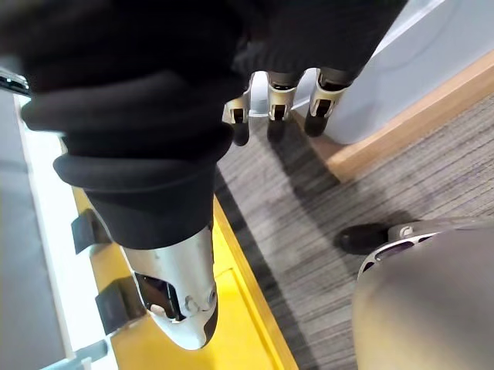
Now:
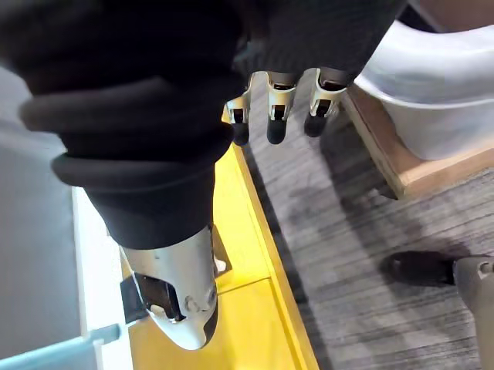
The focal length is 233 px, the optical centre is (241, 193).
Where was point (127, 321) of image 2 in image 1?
[107, 333]
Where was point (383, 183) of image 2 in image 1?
[325, 169]
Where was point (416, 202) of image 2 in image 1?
[355, 181]
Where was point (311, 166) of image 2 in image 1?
[265, 161]
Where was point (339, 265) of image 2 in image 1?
[300, 248]
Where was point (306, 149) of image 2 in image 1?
[259, 146]
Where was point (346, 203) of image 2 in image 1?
[298, 191]
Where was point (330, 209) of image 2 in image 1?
[286, 198]
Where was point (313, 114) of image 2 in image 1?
on the gripper
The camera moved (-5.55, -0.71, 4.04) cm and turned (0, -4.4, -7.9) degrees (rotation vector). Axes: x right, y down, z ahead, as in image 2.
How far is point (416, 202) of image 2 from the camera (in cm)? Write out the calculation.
Same point in image 1: (355, 181)
Lens distortion: small
Corrected for the turn = (355, 181) rotated by (0, 4.4, 7.9) degrees = (379, 198)
Parallax in x = 379 − 416 = -37 px
Pixels from centre = 379 − 241 = 138 px
Depth = (focal length × move right − pixels from centre × move ahead) / parallax = (233 × (-5.55) − 138 × 4.04) / (-37) = (-1293.15 − 557.52) / (-37) = -1850.67 / (-37) = 50.0 cm
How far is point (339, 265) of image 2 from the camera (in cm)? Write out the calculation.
Same point in image 1: (300, 248)
Lens distortion: small
Corrected for the turn = (300, 248) rotated by (0, 4.4, 7.9) degrees = (311, 258)
Parallax in x = 311 − 339 = -28 px
Pixels from centre = 311 − 241 = 70 px
Depth = (focal length × move right − pixels from centre × move ahead) / parallax = (233 × (-5.55) − 70 × 4.04) / (-28) = (-1293.15 − 282.8) / (-28) = -1575.95 / (-28) = 56.3 cm
